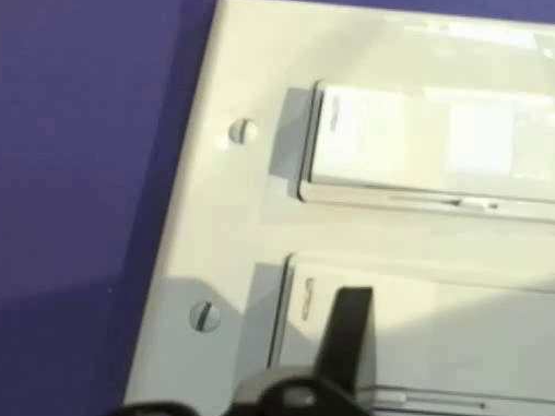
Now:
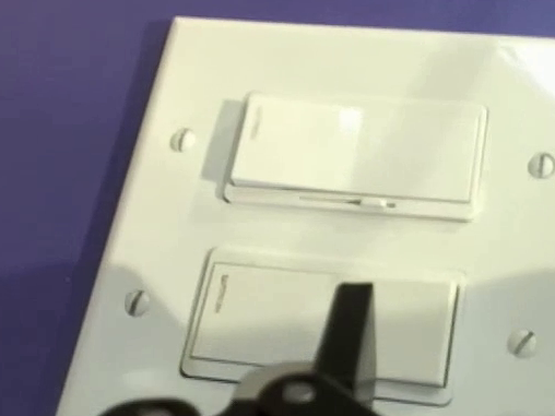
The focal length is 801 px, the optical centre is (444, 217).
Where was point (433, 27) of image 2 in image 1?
[510, 18]
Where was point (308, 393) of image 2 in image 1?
on the gripper
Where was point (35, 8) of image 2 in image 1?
out of view
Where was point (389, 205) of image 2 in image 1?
[491, 206]
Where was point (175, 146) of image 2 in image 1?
[235, 139]
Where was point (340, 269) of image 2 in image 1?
[443, 275]
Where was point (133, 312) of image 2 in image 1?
[202, 327]
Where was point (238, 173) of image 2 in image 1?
[318, 168]
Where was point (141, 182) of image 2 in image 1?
[199, 178]
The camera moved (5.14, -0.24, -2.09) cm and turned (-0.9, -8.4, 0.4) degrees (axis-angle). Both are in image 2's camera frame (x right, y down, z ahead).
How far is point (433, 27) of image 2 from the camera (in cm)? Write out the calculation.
Same point in image 1: (510, 18)
Lens distortion: small
With the camera's turn undone = (510, 18) rotated by (0.9, 8.4, -0.4) degrees = (630, -1)
Disparity in x = 630 - 433 = 197 px
Pixels from centre = 630 - 444 = 186 px
Depth = (focal length * move right - pixels from centre * move ahead) / disparity = (801 * 5.14 - 186 * (-2.09)) / 197 = (4117.14 - (-388.74)) / 197 = 4505.88 / 197 = 22.9 cm
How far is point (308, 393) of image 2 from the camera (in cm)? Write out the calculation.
Same point in image 1: it moves with the camera, so can't triangulate
Estimated depth: about 11.4 cm
